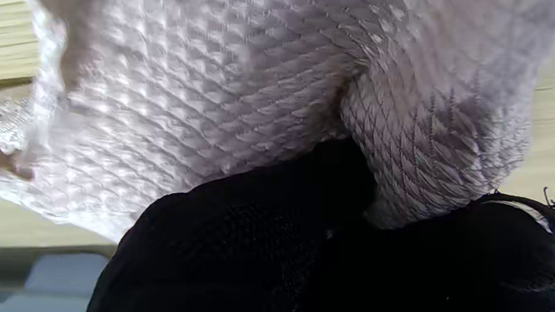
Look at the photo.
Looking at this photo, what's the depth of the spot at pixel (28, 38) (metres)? About 0.079 metres from the camera.
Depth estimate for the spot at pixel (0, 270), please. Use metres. It's roughly 0.249 metres from the lens.
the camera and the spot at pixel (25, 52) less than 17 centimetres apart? Yep
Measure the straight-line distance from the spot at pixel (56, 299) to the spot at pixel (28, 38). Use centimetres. That's roughly 20.3 centimetres.
